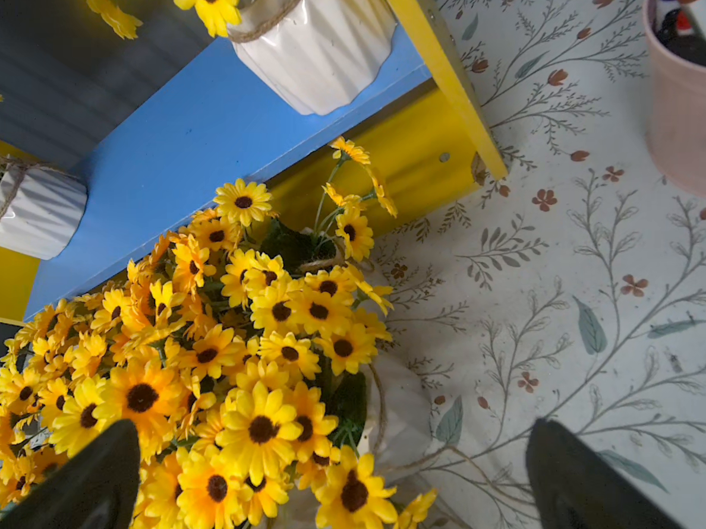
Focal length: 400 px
wrist cam: the twine located at (256, 34) above or below the jaws' center line, how far
Give it in millimeters. Reply in plain English. -> 73 millimetres up in the wrist view.
Operator question: is the blue board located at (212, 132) to the gripper's left in this view? (yes/no) -> yes
On which side, left or right, of the fingers is the twine located at (256, 34)? Reply in plain English. -> Left.
Ignoring left-right and up-down, how far ahead of the fingers along the tool axis is the twine located at (256, 34) (millimeters)? Reply in plain English. -> I'd say 174 millimetres.
